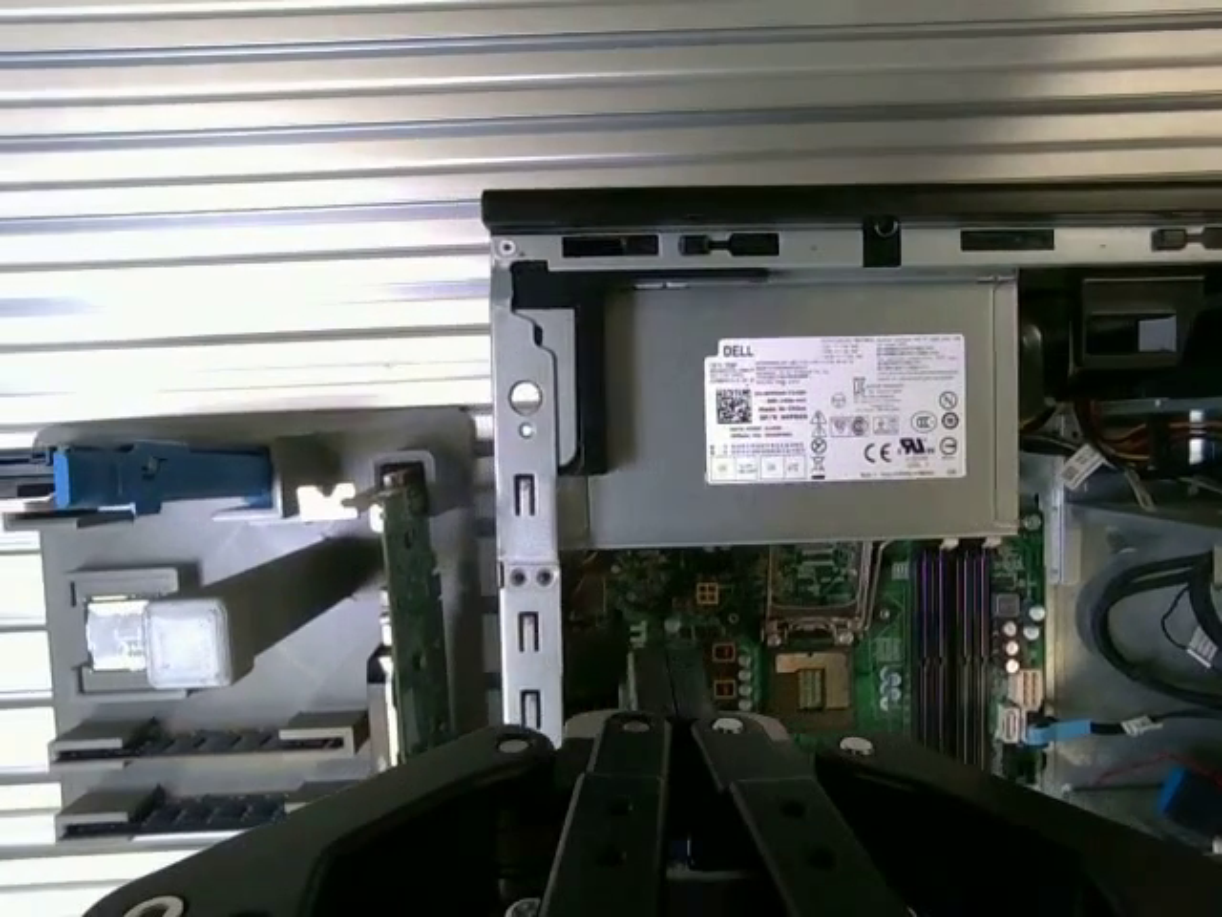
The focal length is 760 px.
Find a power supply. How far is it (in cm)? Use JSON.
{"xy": [821, 432], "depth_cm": 22.4}
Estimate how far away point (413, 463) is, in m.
0.34
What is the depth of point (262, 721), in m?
0.37
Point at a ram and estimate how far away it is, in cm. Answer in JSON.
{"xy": [201, 736], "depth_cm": 36.6}
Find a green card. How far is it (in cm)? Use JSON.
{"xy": [411, 612], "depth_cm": 31.8}
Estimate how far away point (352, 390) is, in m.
0.38
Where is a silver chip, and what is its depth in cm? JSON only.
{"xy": [165, 639], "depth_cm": 23.6}
